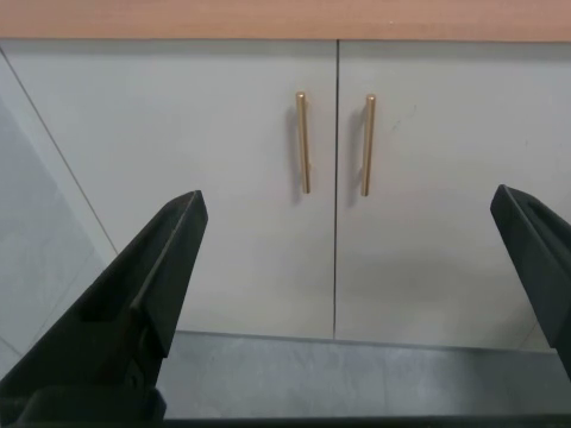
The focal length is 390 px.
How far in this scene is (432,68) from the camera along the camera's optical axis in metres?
0.389

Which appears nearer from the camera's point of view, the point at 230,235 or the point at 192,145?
the point at 192,145

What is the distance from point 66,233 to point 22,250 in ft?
0.243

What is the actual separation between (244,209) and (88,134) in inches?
8.62

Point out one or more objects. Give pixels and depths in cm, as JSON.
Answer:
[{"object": "cabinet doors", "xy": [336, 178], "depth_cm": 50.8}]

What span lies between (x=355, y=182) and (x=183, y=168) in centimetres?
22.8

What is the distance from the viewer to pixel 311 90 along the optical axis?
42.6cm

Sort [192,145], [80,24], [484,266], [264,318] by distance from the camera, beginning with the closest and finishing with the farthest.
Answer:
[80,24] < [192,145] < [484,266] < [264,318]

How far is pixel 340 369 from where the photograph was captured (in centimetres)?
85.0

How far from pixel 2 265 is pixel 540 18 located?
26.24 inches

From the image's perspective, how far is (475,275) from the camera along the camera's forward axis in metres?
0.605

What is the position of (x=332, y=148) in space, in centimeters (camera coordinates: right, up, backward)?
(5.8, 8.1, -47.3)

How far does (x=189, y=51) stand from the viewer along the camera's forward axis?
418 mm

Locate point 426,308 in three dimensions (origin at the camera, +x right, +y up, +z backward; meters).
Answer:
(0.259, -0.174, -0.686)

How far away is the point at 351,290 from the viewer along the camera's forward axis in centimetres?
66.9

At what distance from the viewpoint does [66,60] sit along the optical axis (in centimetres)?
45.0

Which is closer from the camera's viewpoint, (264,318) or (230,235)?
(230,235)

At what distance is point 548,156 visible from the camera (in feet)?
1.446
